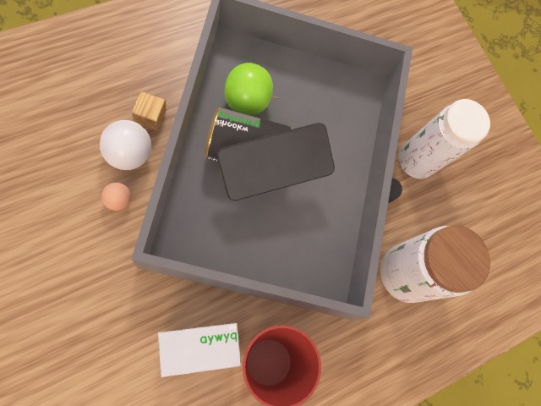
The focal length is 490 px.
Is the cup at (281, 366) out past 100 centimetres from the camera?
Nope.
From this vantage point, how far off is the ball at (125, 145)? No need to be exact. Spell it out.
Sixty-three centimetres.
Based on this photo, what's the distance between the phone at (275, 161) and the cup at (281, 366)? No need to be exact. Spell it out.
Twenty-seven centimetres.
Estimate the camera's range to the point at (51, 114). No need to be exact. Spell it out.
Sixty-nine centimetres.
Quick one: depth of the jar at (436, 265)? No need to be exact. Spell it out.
Fifty-seven centimetres.
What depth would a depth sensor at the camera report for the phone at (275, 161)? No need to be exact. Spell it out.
Sixty-five centimetres.
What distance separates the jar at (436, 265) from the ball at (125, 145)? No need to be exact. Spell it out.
Forty-one centimetres.
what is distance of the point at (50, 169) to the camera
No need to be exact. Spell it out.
Sixty-seven centimetres.
